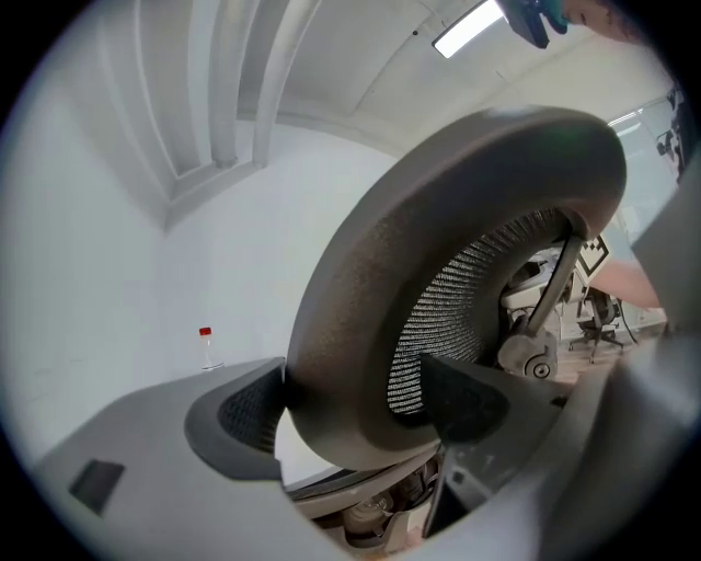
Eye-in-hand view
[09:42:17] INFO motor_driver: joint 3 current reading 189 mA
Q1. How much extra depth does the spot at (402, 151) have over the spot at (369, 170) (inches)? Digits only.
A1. 29.2

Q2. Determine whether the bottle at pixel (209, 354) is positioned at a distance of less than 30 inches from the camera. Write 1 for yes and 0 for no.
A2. 1

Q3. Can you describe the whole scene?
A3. A wide, round camera view shows a gripper at a dark, padded ear cup that looks like part of a pair of headphones. Behind it are white walls, pale pipes near the ceiling and a bright ceiling light. A small clear container with a red top stands off to the left, and an office chair is visible on the right.

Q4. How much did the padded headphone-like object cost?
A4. Can't tell from the photo.

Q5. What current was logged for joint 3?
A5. The log shows a current of 189 mA for joint 3.

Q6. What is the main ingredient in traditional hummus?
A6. Chickpeas.

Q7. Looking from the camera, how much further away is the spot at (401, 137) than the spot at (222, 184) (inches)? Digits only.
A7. 51.8

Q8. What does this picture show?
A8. A robot gripper's jaws are around what looks like a dark padded headphone ear cup in a white-walled room.

